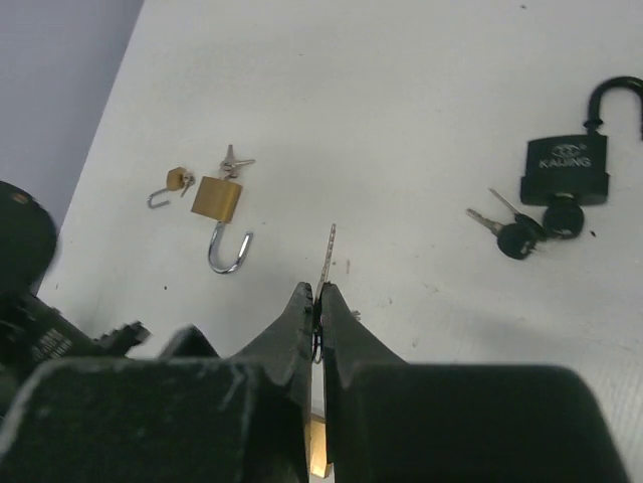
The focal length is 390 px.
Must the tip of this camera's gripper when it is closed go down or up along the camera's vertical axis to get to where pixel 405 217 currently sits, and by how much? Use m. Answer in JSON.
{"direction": "up", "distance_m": 0.042}

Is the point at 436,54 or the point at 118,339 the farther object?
the point at 436,54

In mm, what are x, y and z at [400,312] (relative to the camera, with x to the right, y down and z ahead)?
(69, 61, 351)

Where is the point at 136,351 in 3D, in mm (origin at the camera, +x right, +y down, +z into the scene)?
(-257, 147, 533)

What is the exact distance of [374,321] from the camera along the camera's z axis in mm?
362

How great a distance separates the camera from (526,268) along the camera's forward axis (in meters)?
0.305

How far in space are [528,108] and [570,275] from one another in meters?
0.146

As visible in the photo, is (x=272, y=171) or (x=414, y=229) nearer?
(x=414, y=229)

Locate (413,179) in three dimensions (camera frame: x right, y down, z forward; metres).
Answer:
(0.086, -0.062, 0.373)

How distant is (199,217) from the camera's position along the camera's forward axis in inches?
20.61

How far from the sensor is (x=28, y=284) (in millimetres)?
167

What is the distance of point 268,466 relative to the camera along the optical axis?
0.139ft

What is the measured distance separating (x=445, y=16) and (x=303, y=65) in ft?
0.571

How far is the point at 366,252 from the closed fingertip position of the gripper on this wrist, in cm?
23.8

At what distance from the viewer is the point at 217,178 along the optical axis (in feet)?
1.712

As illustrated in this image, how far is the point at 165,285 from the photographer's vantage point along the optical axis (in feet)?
1.737

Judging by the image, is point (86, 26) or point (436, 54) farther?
point (86, 26)

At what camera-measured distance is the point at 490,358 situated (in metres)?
0.305

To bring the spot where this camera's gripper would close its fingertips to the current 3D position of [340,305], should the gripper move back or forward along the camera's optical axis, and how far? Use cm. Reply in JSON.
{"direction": "back", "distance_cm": 3.4}

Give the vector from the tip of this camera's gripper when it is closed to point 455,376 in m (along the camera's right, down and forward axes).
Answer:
(0.013, -0.006, -0.116)

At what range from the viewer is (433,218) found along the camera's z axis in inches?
13.95

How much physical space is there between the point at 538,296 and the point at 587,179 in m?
0.091

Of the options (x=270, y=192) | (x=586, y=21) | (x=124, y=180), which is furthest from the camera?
(x=124, y=180)

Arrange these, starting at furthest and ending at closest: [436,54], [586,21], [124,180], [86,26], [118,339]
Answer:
[86,26] → [124,180] → [436,54] → [586,21] → [118,339]

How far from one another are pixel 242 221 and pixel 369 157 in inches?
6.90

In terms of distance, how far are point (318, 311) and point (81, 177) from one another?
0.773 metres

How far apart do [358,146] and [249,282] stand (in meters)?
0.195
